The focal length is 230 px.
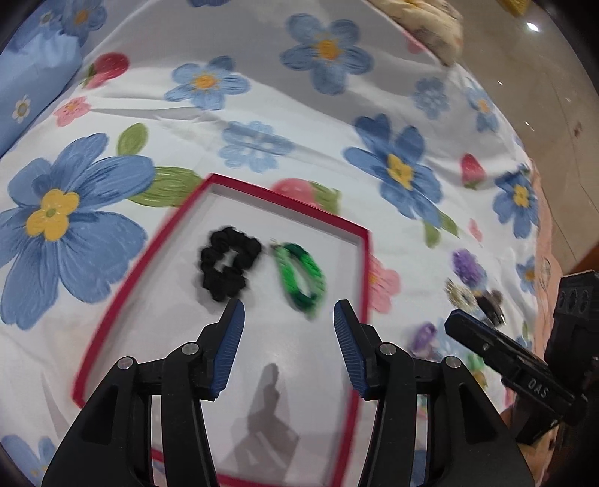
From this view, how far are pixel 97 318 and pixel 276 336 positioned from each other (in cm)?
16.5

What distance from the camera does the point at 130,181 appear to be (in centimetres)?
22.2

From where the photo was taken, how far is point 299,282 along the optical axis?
0.763 feet

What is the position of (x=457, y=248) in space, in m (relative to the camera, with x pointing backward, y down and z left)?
(-0.394, 0.004, -0.356)

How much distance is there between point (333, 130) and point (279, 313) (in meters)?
0.352

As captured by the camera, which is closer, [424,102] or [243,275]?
[243,275]

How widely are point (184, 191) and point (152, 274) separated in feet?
0.370

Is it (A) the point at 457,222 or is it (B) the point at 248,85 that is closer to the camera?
(B) the point at 248,85

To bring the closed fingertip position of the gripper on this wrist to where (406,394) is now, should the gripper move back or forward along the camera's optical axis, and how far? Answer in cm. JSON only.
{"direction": "back", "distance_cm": 7.9}

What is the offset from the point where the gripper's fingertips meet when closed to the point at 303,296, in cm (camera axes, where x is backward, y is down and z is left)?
(-8.5, 1.2, -1.4)

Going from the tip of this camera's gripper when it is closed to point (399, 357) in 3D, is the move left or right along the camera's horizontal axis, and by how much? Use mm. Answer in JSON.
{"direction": "right", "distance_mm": 40}

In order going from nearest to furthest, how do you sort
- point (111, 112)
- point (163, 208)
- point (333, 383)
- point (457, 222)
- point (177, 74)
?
point (333, 383) → point (163, 208) → point (111, 112) → point (177, 74) → point (457, 222)

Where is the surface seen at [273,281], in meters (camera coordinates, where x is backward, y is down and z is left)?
(-0.229, 0.035, 0.015)

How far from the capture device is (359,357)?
7.4cm

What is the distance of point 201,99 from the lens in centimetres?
30.8

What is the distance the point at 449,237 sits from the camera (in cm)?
39.9

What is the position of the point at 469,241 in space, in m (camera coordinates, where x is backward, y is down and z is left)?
(-0.447, -0.012, -0.452)

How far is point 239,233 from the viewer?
0.761ft

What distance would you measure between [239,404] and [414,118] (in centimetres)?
59.0

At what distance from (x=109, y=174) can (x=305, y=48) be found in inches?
14.64

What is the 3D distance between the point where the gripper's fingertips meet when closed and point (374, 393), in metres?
0.075

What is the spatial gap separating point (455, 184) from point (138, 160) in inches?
27.68

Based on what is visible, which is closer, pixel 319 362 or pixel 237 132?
pixel 319 362

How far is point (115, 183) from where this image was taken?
213 millimetres

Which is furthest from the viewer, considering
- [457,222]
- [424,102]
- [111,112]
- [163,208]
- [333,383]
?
[457,222]

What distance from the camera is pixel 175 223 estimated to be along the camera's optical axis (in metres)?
0.218

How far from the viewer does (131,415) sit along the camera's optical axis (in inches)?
1.65
